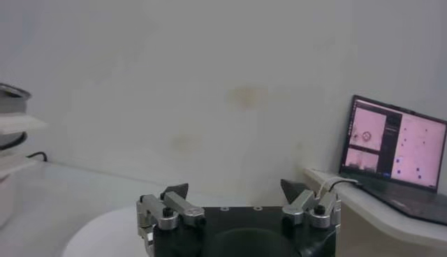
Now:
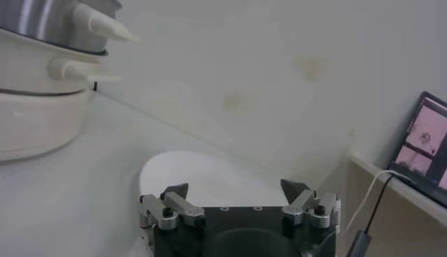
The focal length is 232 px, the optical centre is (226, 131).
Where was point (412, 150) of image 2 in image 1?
[358, 150]
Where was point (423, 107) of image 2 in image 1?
[357, 109]
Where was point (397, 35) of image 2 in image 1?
[313, 51]
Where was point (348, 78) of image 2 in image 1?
[281, 98]
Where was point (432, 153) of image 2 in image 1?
[377, 148]
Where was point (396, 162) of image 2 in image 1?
[346, 164]
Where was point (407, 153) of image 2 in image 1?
[354, 154]
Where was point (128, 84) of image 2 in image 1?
[76, 148]
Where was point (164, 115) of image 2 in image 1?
[117, 169]
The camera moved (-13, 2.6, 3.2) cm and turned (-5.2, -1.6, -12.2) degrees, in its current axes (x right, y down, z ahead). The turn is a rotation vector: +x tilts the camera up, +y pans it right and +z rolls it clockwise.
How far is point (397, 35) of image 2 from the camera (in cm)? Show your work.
Same point in image 1: (313, 51)
Lens distortion: small
Without the rotation = (313, 51) rotated by (5.2, 1.6, 12.2) degrees = (341, 48)
Shift in x = 341 − 397 = -56 px
Pixels from centre = 341 − 226 = 115 px
Depth = (focal length × move right − pixels from centre × move ahead) / shift = (232 × (-13) − 115 × 3.2) / (-56) = (-3016 − 368) / (-56) = -3384 / (-56) = 60.4 cm
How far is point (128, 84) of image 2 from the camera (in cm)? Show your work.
Same point in image 1: (76, 148)
Lens distortion: small
Without the rotation = (76, 148) rotated by (5.2, 1.6, 12.2) degrees = (86, 96)
Shift in x = 86 − 128 = -42 px
Pixels from centre = 86 − 226 = -140 px
Depth = (focal length × move right − pixels from centre × move ahead) / shift = (232 × (-13) − (-140) × 3.2) / (-42) = (-3016 − (-448)) / (-42) = -2568 / (-42) = 61.1 cm
